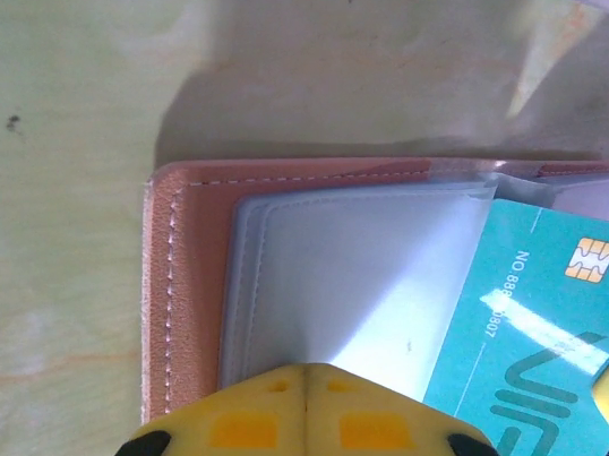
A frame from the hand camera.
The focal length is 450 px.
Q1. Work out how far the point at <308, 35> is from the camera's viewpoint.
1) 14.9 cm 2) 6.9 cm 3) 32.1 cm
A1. 2

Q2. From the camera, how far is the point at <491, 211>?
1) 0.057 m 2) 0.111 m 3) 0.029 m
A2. 2

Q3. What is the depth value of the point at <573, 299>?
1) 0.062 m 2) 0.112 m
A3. 2

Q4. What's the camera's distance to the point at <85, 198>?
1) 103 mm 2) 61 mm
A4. 2

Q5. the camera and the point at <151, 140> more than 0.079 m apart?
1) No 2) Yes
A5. 1

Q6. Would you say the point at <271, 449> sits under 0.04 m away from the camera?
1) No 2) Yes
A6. 1

